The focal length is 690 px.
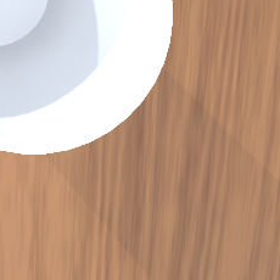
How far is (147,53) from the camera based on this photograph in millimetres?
209

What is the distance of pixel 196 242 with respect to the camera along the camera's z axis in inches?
13.87

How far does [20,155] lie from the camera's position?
30.6 centimetres

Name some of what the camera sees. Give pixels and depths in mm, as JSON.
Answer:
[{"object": "cup", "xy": [34, 17], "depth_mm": 287}]

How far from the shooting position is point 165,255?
0.35 metres

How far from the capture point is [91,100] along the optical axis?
0.718 ft

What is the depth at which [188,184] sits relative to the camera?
340mm

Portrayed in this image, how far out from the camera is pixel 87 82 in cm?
23.0
